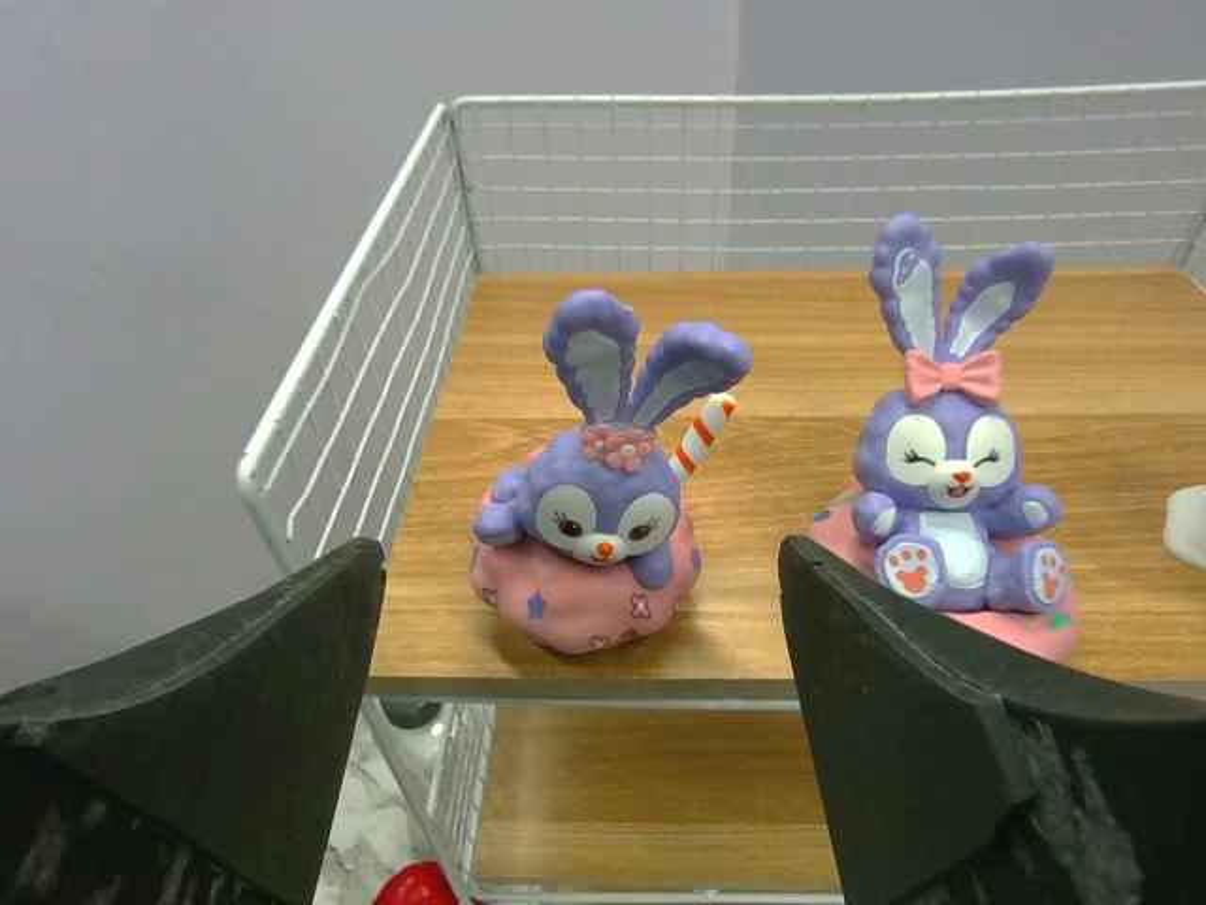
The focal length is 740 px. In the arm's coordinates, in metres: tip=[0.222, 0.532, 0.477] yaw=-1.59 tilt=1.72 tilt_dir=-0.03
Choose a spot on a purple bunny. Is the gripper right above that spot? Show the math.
Purple bunny: pixel (596, 498)
Where the gripper would land: (578, 558)
Error right in the picture ≈ 0.004 m
Error up in the picture ≈ 0.006 m
Picture right, in the arm's axes = (cos(yaw), sin(yaw)) = (cos(-1.59), sin(-1.59)) = (-0.019, -1.000)
Picture up, in the arm's axes = (-sin(yaw), cos(yaw)) = (1.000, -0.019)
Move = error right × picture right + error up × picture up = 0.004 × (-0.019, -1.000) + 0.006 × (1.000, -0.019) = (0.006, -0.004) m
Goal = tip + move = (0.222, 0.532) + (0.006, -0.004) = (0.228, 0.528) m
Length of the move = √(0.006² + (-0.004)²) = 0.007 m
Lined up (within 0.02 m)? 0.007 < 0.02, so yes
